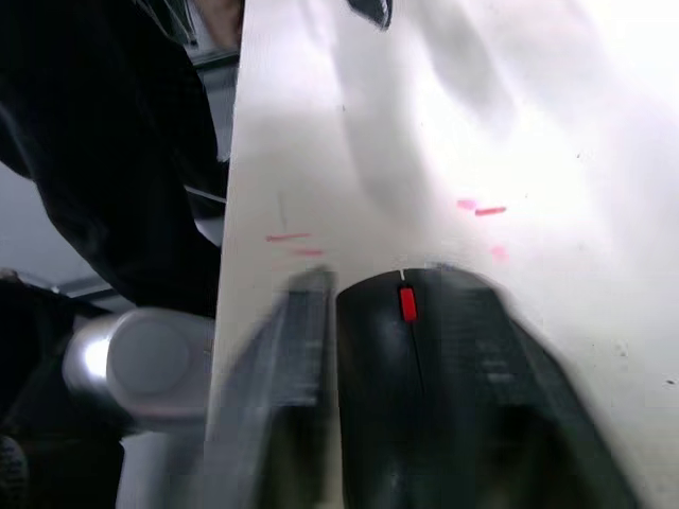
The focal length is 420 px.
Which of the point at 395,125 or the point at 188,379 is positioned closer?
the point at 395,125

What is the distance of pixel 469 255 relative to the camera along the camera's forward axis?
0.18 m

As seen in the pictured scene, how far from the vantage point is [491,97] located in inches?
9.17

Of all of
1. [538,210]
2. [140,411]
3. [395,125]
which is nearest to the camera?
[538,210]

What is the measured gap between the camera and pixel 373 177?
0.22 metres

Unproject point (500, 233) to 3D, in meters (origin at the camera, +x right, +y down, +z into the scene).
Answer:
(0.074, -0.007, 0.188)

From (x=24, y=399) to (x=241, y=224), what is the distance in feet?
0.69

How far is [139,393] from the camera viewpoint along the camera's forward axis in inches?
12.00

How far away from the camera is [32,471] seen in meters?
0.24

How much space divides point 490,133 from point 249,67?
0.551ft

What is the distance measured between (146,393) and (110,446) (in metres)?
0.04

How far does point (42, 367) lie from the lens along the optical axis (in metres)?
0.31

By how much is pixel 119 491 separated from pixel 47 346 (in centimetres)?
12.9

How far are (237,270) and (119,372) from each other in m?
0.17

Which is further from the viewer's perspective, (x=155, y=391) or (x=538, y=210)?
(x=155, y=391)

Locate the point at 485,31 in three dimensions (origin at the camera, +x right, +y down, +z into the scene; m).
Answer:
(0.095, -0.140, 0.263)

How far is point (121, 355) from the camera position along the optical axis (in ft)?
1.00

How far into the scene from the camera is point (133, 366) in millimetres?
308

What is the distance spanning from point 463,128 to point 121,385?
28.7cm

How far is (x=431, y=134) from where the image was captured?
225mm

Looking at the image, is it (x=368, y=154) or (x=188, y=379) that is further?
(x=188, y=379)

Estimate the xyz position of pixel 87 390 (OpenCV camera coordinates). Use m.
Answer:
(-0.177, 0.100, 0.292)

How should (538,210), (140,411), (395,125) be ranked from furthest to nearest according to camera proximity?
1. (140,411)
2. (395,125)
3. (538,210)
